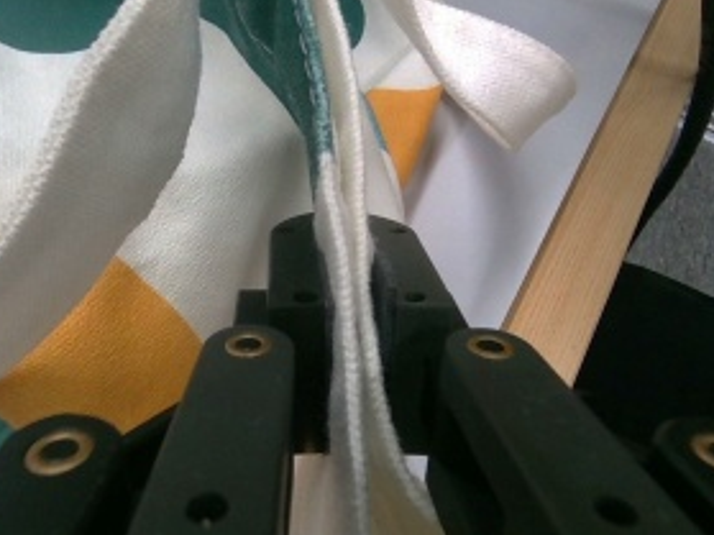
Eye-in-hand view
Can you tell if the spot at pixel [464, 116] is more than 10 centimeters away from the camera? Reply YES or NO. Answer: YES
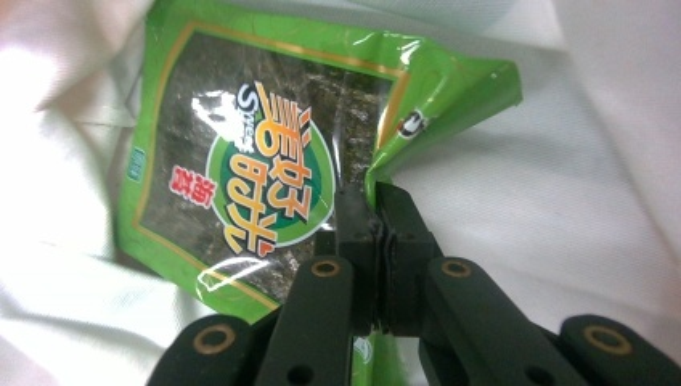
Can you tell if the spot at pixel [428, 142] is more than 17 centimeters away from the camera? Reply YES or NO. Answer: NO
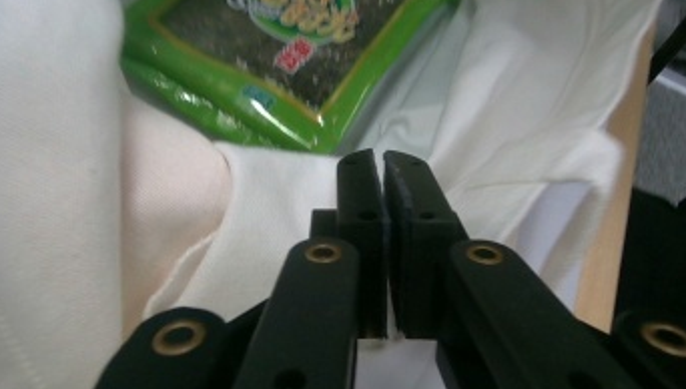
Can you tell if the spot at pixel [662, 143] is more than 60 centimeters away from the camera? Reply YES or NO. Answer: YES
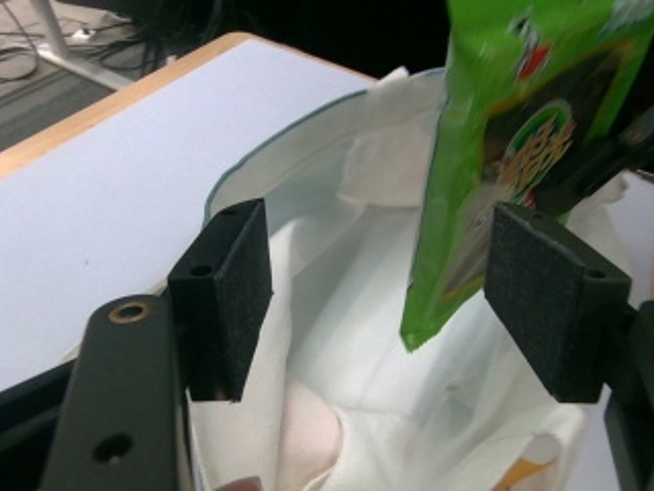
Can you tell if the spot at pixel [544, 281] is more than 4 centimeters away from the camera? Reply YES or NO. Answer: YES
